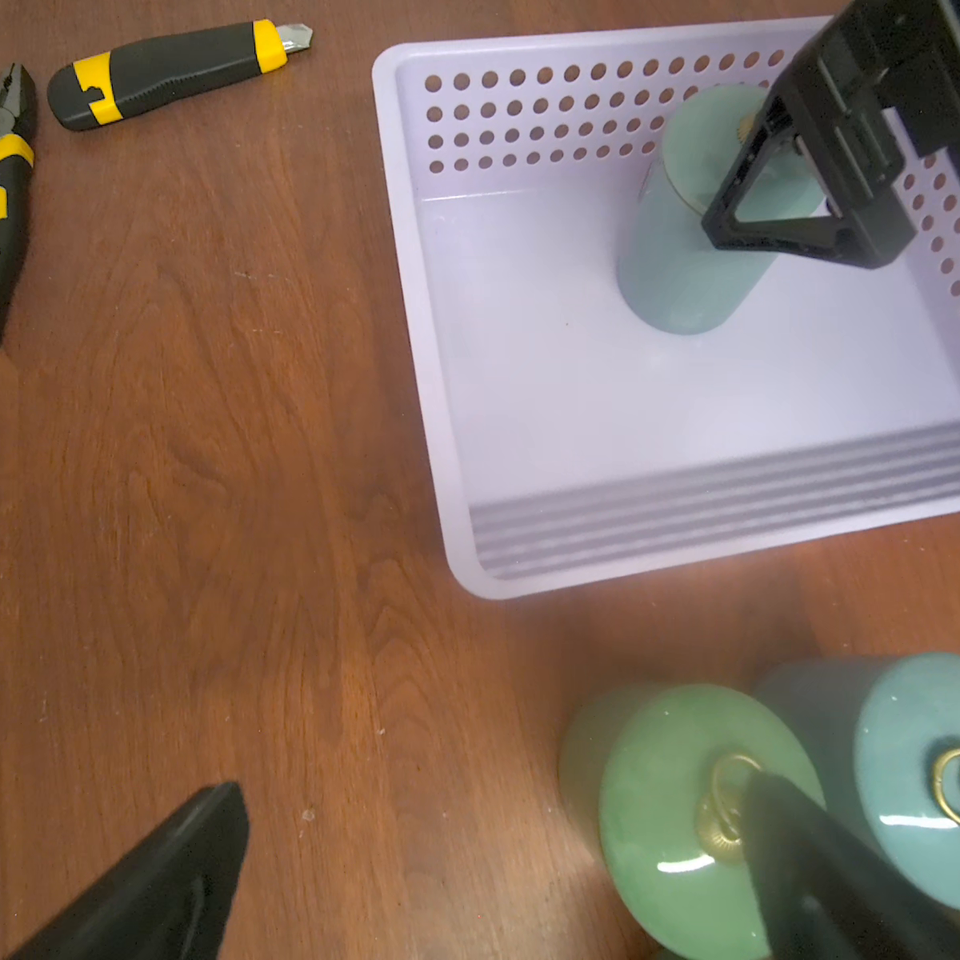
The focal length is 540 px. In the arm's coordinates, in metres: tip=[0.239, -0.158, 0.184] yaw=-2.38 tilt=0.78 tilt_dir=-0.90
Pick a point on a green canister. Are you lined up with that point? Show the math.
Green canister: pixel (662, 748)
Going straight down, the gripper lands at: (469, 721)
Gap right in the image ≈ 0.062 m
Gap up in the image ≈ -0.002 m
Image right, in the arm's axes = (cos(yaw), sin(yaw)) = (cos(-2.38), sin(-2.38)) = (-0.724, -0.690)
Image up, in the arm's axes = (-sin(yaw), cos(yaw)) = (0.690, -0.724)
Move = gap right · image right + gap up · image up = 0.062 · (-0.724, -0.690) + (-0.002) · (0.690, -0.724) = (-0.046, -0.041) m
Goal = tip + move = (0.239, -0.158) + (-0.046, -0.041) = (0.193, -0.199) m
Distance to move = √((-0.046)² + (-0.041)²) = 0.062 m
Lined up (within 0.02 m)? 0.062 ≥ 0.02, so no
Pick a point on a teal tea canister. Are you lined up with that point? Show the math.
Teal tea canister: pixel (934, 748)
Going straight down, the gripper lands at: (469, 721)
Gap right in the image ≈ 0.157 m
Gap up in the image ≈ -0.003 m
Image right, in the arm's axes = (cos(yaw), sin(yaw)) = (cos(-2.38), sin(-2.38)) = (-0.724, -0.690)
Image up, in the arm's axes = (-sin(yaw), cos(yaw)) = (0.690, -0.724)
Move = gap right · image right + gap up · image up = 0.157 · (-0.724, -0.690) + (-0.003) · (0.690, -0.724) = (-0.116, -0.106) m
Goal = tip + move = (0.239, -0.158) + (-0.116, -0.106) = (0.123, -0.264) m
Distance to move = √((-0.116)² + (-0.106)²) = 0.157 m
Lined up (within 0.02 m)? 0.157 ≥ 0.02, so no
